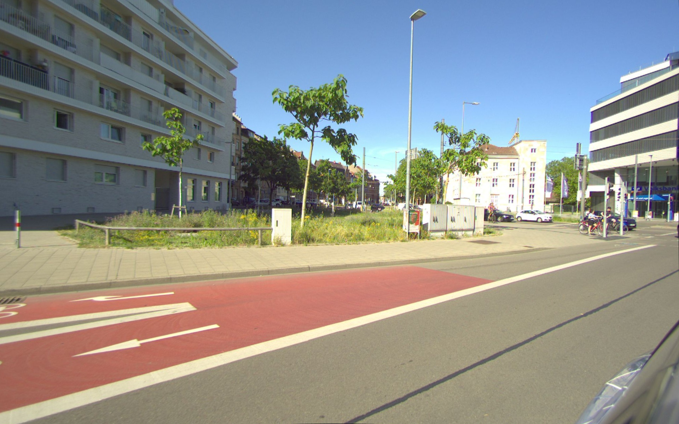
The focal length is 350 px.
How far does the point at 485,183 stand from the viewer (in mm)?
79878

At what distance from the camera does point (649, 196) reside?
190ft

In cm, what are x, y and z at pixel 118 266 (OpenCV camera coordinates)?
(-452, 117, 733)

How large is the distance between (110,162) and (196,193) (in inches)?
458

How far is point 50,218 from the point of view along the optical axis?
18.6 meters

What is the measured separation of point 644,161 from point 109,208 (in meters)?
71.9

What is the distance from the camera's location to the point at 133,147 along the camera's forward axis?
92.2 feet

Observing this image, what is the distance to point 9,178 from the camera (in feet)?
65.0

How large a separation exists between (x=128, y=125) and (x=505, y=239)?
90.9 feet

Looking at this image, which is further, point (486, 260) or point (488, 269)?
point (486, 260)

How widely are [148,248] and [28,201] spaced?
17.5 metres

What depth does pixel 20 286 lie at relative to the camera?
580cm

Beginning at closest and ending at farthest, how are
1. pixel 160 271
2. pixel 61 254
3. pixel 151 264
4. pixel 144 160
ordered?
pixel 160 271, pixel 151 264, pixel 61 254, pixel 144 160

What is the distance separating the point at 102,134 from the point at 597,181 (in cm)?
7716

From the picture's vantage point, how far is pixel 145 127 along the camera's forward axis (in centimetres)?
2933

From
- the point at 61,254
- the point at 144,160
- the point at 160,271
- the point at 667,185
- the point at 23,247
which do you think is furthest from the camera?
the point at 667,185

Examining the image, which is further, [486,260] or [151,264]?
[486,260]

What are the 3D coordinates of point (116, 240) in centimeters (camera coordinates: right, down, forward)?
(-660, 93, 1059)

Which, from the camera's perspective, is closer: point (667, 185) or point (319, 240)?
point (319, 240)

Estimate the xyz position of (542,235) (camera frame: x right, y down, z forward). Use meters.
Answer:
(10.64, 1.34, 17.98)

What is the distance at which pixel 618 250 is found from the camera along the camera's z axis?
1297 centimetres

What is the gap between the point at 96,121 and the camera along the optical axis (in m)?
24.7

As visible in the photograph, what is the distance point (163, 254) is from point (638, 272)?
37.5ft
